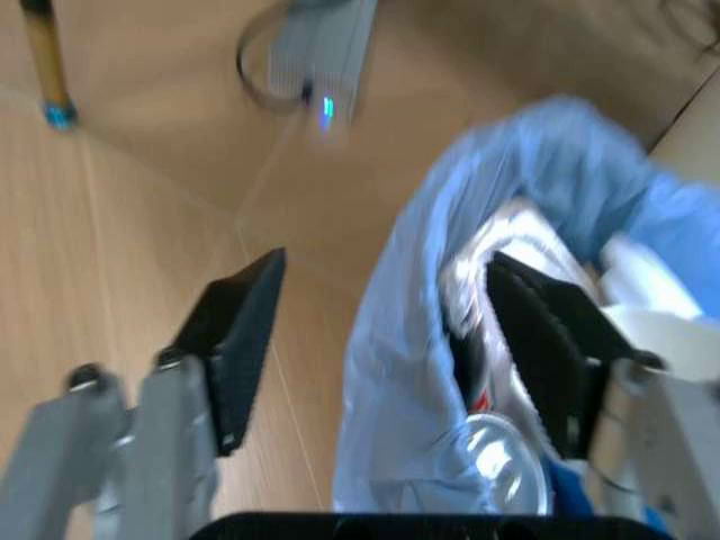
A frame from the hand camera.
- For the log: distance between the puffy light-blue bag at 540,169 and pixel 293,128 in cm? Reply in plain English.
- Straight line: 38.9 cm.
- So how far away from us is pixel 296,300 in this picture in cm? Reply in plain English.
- Looks like 42.9 cm.
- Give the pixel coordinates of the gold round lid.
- No gold round lid in view, so I can't say.
